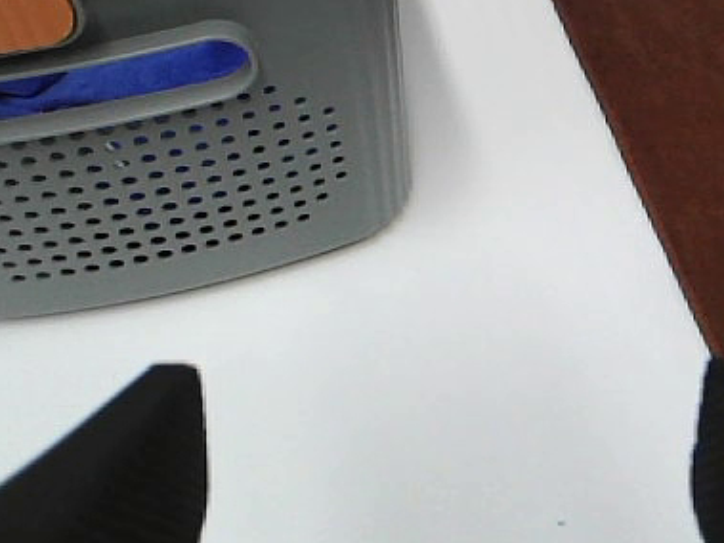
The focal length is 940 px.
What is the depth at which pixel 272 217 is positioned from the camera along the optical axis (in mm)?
418

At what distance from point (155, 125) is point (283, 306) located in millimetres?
120

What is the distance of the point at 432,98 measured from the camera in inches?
20.20

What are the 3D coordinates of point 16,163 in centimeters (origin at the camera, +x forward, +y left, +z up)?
(36.2, 12.7, 4.1)

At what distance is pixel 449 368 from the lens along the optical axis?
1.364 feet

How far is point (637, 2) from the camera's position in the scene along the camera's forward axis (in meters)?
0.54

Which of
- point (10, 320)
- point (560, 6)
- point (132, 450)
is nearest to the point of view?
point (132, 450)

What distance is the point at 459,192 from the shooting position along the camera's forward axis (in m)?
0.47

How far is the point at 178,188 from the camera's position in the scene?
388mm

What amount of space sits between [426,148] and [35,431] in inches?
8.87

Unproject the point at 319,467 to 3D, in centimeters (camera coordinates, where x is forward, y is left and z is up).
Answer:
(39.7, 1.6, -7.9)

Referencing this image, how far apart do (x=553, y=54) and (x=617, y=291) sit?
0.16m

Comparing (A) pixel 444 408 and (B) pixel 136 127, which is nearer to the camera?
(B) pixel 136 127

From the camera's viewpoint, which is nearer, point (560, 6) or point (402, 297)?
point (402, 297)

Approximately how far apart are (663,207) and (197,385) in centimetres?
37.2

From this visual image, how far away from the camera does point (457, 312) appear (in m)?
0.43

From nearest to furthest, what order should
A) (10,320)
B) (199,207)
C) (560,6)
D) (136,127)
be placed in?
(136,127), (199,207), (10,320), (560,6)

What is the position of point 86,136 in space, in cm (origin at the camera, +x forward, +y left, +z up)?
(35.5, 10.0, 5.0)

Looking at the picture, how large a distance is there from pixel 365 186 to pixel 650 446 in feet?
0.54

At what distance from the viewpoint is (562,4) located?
1.798ft

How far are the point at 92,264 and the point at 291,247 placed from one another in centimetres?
8.5

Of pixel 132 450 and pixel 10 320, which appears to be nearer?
pixel 132 450

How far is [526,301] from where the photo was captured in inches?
16.95
